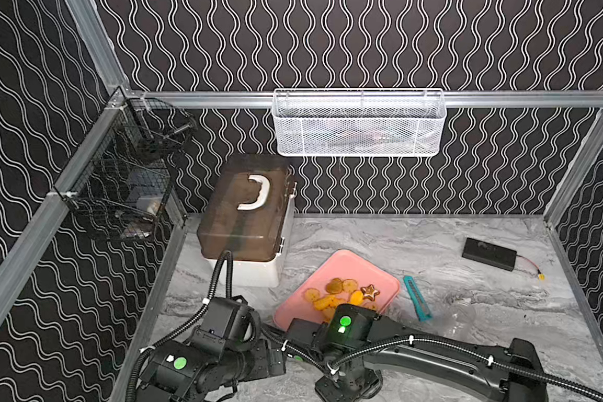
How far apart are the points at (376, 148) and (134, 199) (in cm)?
55.6
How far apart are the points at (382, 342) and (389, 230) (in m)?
0.724
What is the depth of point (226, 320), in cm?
55.1
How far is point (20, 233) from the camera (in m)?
0.654
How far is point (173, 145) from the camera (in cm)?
91.3
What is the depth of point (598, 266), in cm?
103.4
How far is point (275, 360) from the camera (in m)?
0.669
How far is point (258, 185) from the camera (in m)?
1.001
